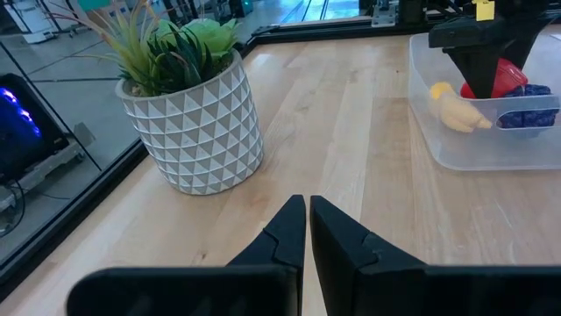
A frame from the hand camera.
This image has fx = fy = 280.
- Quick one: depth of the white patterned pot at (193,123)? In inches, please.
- The z-distance from the camera to the white patterned pot at (193,123) is 10.6 inches.
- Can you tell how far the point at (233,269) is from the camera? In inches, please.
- Seen from the camera, the point at (233,269) lies at a depth of 1.4 inches.
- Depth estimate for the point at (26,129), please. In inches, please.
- In camera coordinates, the point at (26,129) has a depth of 67.8 inches.
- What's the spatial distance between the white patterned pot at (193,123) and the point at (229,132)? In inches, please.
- A straight line from the white patterned pot at (193,123) to the point at (229,132) would be 1.5 inches long.
